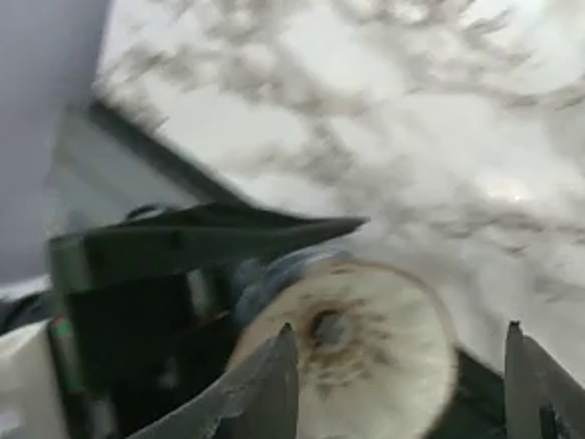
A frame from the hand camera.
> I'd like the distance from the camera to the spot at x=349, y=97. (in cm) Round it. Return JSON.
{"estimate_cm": 59}
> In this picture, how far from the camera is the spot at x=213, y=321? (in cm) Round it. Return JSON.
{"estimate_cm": 38}
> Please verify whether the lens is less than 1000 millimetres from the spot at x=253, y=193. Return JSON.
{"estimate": true}
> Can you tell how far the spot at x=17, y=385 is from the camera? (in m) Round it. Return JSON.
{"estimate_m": 0.30}
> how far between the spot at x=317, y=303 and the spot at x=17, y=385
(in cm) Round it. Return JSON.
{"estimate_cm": 12}
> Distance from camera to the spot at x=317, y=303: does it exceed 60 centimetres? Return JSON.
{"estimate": false}
